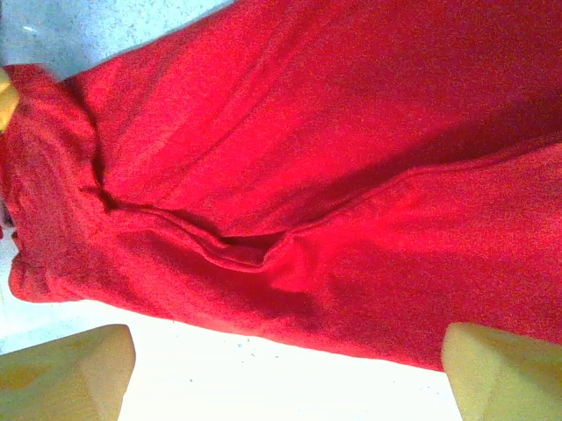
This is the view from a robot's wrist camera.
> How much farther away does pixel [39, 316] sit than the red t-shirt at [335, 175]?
about 0.265 m
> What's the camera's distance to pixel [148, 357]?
about 0.308 m
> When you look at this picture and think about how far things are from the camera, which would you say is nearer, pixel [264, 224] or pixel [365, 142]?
pixel [365, 142]
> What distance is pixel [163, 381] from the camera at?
about 0.298 m
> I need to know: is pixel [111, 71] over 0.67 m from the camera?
no
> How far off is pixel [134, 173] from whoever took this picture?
about 0.269 m
